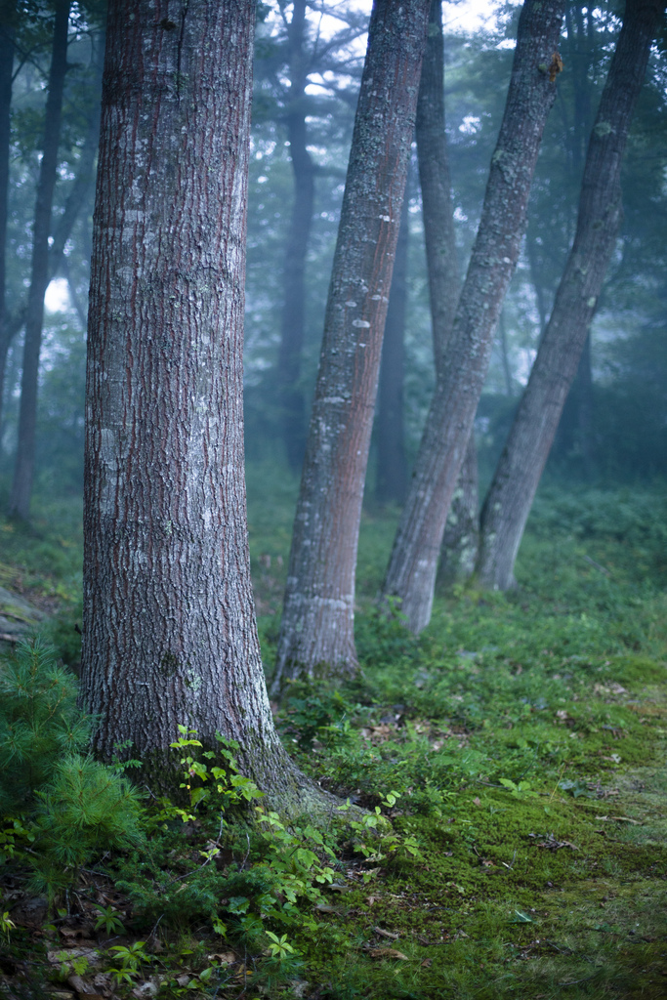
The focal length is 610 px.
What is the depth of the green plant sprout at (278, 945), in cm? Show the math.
Endpoints: (267, 930), (283, 959)
Actual span ≈ 12.5 cm
Apparent span = √((283 − 267)² + (959 − 930)²) = 33 px
Distance from the camera = focal length × actual span ÷ apparent span = 610 × 12.5 ÷ 33 = 231.1 cm
